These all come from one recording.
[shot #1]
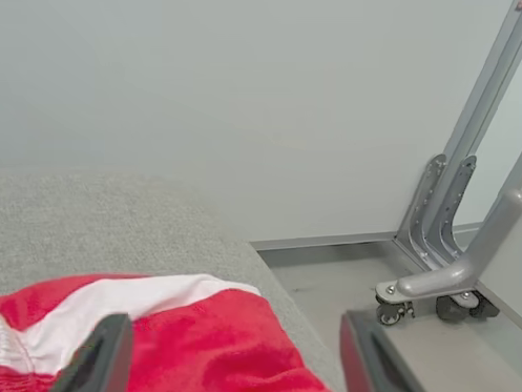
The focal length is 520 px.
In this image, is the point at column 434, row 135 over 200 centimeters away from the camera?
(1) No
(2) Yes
1
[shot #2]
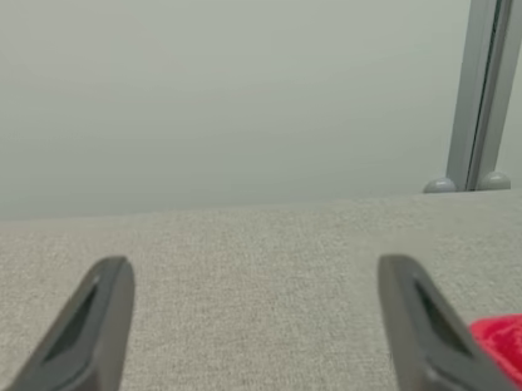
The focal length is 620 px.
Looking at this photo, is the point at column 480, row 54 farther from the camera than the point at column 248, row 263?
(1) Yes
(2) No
1
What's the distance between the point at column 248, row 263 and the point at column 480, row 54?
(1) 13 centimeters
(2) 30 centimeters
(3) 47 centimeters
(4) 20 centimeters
3
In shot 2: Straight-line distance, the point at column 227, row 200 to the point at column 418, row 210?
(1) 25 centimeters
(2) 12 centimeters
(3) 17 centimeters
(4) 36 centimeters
4
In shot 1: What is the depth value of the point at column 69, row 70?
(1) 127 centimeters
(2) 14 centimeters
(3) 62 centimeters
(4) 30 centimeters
3
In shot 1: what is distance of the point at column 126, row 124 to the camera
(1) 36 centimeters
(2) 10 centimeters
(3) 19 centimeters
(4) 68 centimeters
4
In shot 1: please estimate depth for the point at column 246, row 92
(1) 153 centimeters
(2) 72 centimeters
2
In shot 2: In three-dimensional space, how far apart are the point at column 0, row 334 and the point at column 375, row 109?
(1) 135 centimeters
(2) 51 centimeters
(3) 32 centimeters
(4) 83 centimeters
2
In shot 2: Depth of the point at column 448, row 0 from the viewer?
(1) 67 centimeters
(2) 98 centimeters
1
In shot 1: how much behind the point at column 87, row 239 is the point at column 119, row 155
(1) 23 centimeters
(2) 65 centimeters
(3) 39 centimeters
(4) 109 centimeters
3
